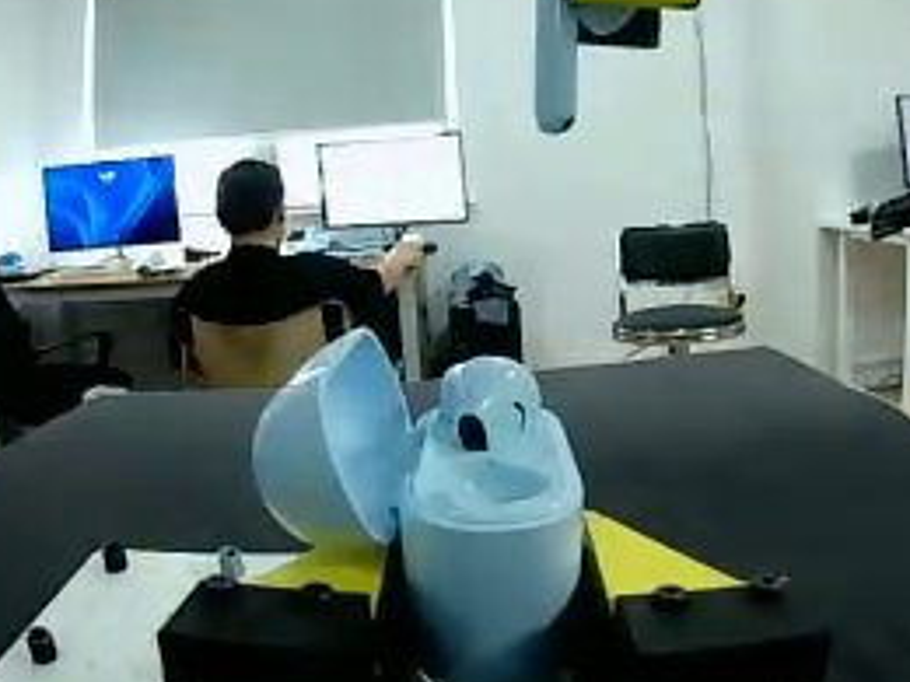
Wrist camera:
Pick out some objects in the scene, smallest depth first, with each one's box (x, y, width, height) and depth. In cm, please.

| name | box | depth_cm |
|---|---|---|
| black office chair | [612, 220, 134, 133] | 200.4 |
| computer monitor | [318, 133, 151, 98] | 263.5 |
| computer monitor | [42, 154, 140, 101] | 266.2 |

